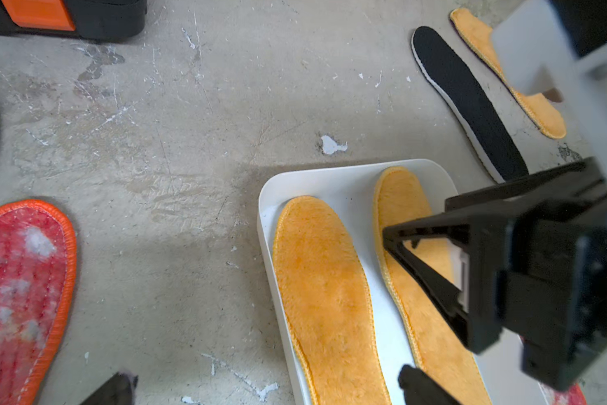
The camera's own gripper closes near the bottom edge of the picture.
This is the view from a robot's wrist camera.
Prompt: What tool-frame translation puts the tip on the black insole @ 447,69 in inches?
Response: right: 9.2; up: 4.0; forward: 14.1

